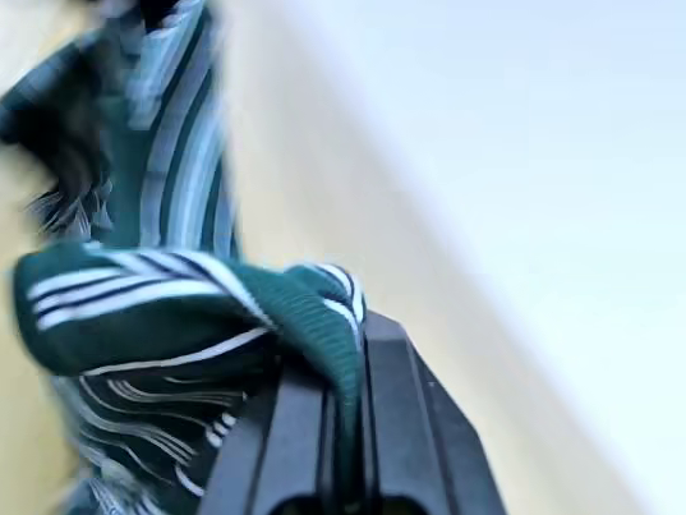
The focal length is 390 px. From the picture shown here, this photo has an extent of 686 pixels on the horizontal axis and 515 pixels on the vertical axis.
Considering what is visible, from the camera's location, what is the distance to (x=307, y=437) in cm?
6.0

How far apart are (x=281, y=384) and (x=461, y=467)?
3.1cm

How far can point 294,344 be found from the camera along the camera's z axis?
67 millimetres

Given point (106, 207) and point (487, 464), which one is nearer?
point (487, 464)

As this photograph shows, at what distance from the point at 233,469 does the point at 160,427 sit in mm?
69

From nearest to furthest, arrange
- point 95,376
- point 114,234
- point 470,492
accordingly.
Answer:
point 470,492 → point 95,376 → point 114,234

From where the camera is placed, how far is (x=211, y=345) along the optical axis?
0.248 ft

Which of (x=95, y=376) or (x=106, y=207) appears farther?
(x=106, y=207)

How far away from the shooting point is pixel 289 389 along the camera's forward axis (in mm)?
64

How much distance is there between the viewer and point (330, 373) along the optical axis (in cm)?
6.4

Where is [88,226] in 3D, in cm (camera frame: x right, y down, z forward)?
(-11.8, -1.4, 19.0)

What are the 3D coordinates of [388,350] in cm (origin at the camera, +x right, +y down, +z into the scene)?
(0.8, 1.7, 6.9)

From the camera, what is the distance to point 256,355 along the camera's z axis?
2.94 inches

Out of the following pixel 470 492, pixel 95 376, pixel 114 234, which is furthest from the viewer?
pixel 114 234

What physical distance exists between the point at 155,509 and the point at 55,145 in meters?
0.174

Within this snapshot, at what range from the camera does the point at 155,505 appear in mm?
150

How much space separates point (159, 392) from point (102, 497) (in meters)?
0.145

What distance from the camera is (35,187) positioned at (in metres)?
0.207

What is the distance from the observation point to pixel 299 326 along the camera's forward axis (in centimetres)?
6.6

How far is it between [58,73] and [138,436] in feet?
0.593

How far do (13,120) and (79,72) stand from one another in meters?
0.039

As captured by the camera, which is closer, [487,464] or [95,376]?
[487,464]

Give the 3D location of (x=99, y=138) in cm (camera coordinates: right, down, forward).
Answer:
(-11.9, -5.8, 20.1)
